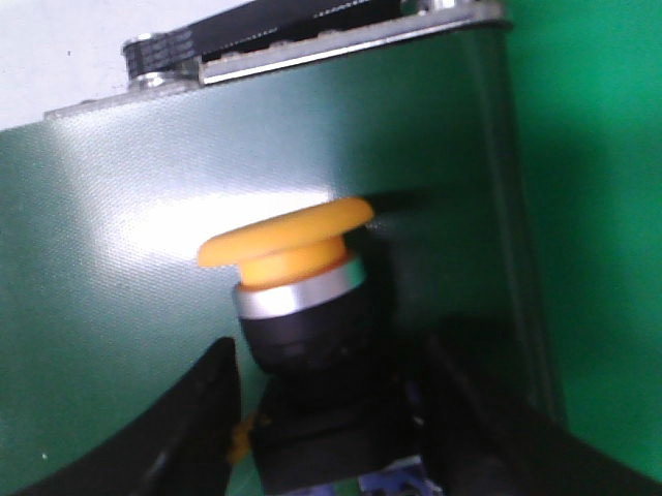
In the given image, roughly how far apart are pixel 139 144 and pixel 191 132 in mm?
16

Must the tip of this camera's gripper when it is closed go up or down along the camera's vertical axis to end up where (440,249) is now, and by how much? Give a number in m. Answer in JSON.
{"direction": "up", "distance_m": 0.028}

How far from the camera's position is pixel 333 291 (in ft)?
0.319

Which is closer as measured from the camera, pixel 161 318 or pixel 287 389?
pixel 287 389

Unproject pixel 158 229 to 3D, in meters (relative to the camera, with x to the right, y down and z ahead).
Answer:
(-0.047, -0.002, 0.143)

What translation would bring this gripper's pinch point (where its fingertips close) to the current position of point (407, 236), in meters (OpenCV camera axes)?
(0.018, -0.032, 0.017)

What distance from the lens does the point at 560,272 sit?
19.2 centimetres

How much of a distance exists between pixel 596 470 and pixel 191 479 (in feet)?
0.165

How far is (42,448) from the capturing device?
15.2cm

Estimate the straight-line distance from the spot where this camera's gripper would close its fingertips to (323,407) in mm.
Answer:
19

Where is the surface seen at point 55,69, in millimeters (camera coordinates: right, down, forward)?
(-117, -71, 221)

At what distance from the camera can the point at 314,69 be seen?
0.134 m

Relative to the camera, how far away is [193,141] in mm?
140

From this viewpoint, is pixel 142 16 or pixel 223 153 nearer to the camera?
pixel 223 153

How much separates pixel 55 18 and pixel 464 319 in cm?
20.9

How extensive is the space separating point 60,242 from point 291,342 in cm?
8.9

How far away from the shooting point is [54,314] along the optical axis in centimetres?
14.9

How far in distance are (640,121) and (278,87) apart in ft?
0.449

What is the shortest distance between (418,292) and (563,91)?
0.108 meters

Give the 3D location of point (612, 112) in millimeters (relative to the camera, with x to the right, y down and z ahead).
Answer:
(104, -45, 188)

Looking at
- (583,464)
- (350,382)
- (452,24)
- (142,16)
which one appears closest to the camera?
(583,464)

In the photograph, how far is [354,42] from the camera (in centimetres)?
13.5

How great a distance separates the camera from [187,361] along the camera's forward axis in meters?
0.144

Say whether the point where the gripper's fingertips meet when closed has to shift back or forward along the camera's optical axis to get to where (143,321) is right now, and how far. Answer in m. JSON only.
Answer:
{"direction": "forward", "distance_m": 0.028}

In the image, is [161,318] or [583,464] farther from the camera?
[161,318]

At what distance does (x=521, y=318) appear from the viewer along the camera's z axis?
0.132 meters

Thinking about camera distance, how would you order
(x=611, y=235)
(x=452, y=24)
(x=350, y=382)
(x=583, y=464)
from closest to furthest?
(x=583, y=464), (x=350, y=382), (x=452, y=24), (x=611, y=235)
